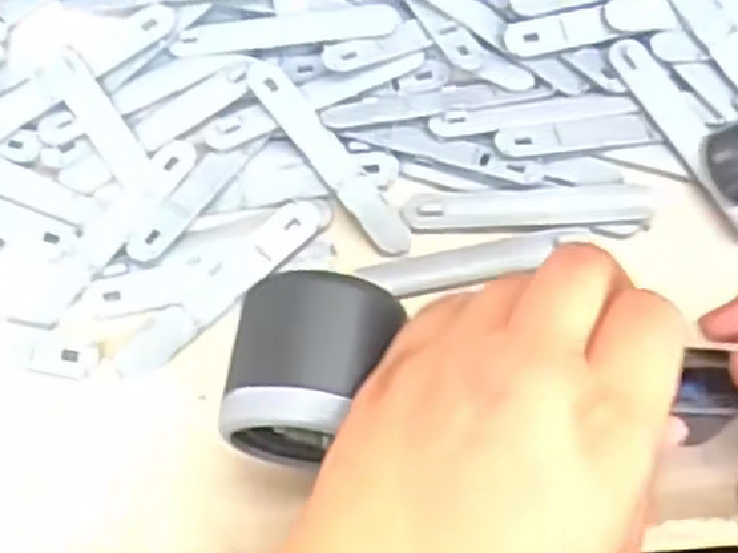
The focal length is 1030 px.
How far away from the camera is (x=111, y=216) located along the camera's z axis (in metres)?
0.39

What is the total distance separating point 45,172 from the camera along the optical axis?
40.2 cm

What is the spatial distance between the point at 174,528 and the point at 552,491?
0.476ft

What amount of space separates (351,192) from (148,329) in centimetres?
9.3

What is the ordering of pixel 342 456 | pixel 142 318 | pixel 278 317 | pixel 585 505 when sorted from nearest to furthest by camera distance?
pixel 585 505, pixel 342 456, pixel 278 317, pixel 142 318

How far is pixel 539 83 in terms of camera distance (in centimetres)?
41.6

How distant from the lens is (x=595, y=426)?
25.7 cm

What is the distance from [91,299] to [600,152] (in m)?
0.20

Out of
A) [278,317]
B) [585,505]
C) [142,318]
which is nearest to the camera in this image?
[585,505]

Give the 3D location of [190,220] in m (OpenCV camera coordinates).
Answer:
(-0.068, -0.022, 0.391)

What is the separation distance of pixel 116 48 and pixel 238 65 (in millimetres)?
51

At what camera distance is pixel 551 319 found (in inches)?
11.13

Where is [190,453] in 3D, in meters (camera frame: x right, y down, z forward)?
(-0.062, 0.062, 0.356)

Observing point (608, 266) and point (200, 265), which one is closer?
point (608, 266)

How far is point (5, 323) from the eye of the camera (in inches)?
14.92

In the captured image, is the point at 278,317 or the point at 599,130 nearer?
the point at 278,317

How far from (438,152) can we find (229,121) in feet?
0.27

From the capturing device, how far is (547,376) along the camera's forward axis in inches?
10.39

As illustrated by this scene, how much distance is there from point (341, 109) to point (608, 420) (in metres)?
0.20

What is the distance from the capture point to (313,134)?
40.1 centimetres

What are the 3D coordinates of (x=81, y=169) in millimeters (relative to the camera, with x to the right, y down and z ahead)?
(-113, -42, 402)

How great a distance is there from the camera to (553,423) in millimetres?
258

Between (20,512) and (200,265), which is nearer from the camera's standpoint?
(20,512)
